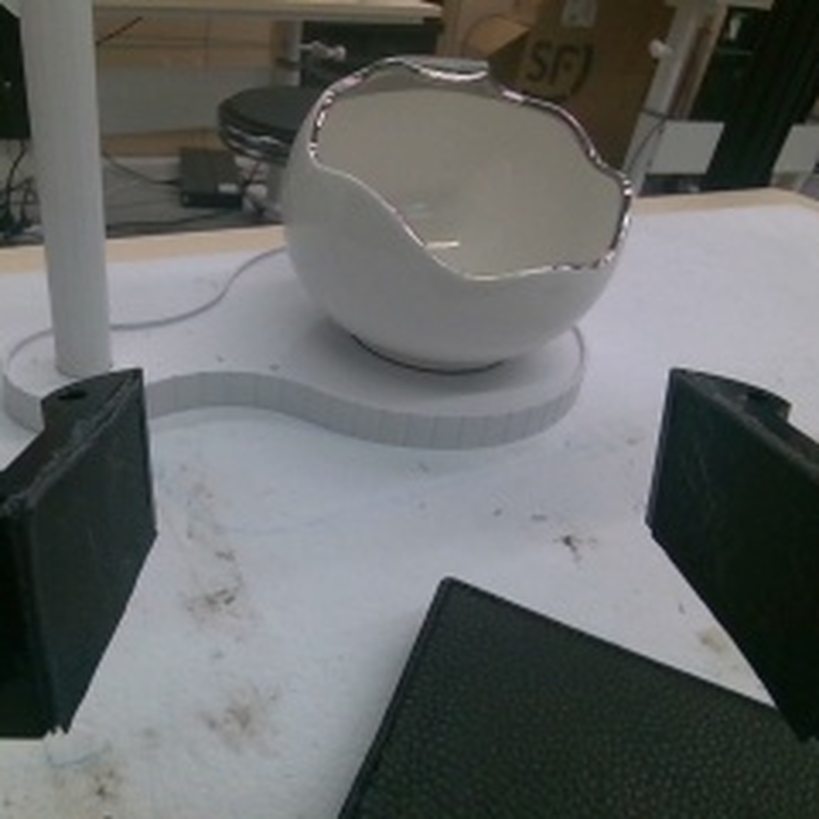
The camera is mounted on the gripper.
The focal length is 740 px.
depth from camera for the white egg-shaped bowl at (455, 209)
350 millimeters.
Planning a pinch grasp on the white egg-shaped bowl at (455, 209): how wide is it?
124 millimeters.
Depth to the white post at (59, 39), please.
204 millimeters.
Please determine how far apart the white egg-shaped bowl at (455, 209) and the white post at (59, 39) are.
198 millimeters.
